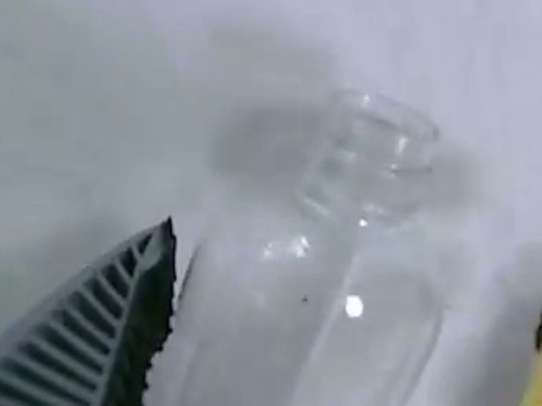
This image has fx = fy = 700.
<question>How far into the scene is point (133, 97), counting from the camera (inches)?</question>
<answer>5 inches.</answer>
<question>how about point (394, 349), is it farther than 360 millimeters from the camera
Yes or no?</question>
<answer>No.</answer>
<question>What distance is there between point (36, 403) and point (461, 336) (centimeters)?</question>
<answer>9 centimeters.</answer>
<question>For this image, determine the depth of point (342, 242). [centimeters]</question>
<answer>14 centimeters.</answer>
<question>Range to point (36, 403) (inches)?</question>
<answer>3 inches.</answer>
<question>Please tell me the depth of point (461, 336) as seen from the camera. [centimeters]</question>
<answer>15 centimeters.</answer>
